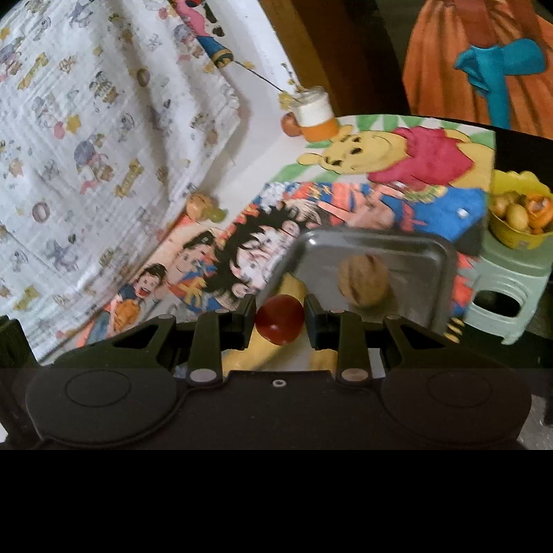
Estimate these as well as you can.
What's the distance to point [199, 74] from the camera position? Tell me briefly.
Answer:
Depth: 0.41 m.
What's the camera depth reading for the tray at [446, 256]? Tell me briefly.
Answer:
The depth is 0.22 m.
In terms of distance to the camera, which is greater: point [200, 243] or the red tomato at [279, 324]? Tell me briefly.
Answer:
Point [200, 243] is the more distant one.
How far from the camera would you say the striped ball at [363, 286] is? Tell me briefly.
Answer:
That's 0.21 m.
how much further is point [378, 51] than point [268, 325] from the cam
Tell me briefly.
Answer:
Around 0.40 m deeper.
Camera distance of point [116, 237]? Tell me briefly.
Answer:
Depth: 0.40 m.
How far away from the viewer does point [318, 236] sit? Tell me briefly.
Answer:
0.33 m or so.
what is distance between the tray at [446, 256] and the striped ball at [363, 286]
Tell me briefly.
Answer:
0.09 m
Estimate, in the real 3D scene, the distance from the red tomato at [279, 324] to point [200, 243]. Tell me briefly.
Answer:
Roughly 0.35 m.
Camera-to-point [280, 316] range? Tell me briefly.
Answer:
Maybe 0.13 m.
